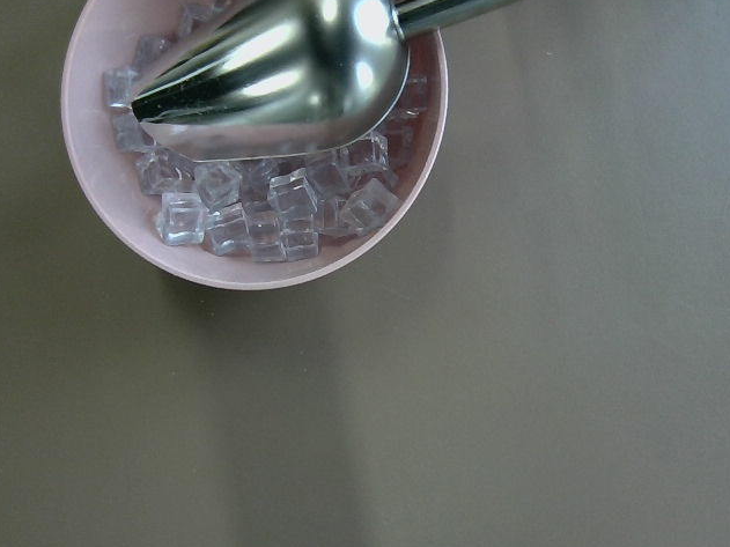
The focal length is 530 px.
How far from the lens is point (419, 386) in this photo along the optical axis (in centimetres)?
36.5

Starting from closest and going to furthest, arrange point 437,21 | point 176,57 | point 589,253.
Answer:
point 437,21 → point 176,57 → point 589,253

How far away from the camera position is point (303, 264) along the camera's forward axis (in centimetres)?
31.5

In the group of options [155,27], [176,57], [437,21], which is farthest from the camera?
[155,27]

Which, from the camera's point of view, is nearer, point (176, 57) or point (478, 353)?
point (176, 57)

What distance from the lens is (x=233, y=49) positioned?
0.896 ft

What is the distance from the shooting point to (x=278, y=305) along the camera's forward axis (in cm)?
37.2

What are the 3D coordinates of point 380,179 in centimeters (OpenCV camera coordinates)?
(0.9, -5.5, 31.6)

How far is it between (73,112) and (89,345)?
0.168 meters

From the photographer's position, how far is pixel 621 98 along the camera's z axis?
36.0 centimetres

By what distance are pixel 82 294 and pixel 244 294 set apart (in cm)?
11.6

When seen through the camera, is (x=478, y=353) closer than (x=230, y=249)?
No

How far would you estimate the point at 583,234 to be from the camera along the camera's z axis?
36.0 centimetres

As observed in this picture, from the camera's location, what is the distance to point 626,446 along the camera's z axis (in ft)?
1.168

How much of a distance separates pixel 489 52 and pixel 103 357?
1.125ft

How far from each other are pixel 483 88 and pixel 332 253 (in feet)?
0.528

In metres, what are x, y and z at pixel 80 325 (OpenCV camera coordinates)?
(-0.202, 0.037, 0.379)

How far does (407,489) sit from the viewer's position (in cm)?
36.4

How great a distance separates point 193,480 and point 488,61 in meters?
0.354

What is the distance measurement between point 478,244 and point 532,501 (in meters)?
0.176

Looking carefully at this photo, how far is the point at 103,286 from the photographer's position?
0.378 meters

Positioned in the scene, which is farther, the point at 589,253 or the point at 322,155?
the point at 589,253

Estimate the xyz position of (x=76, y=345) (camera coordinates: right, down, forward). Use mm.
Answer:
(-204, 51, 379)
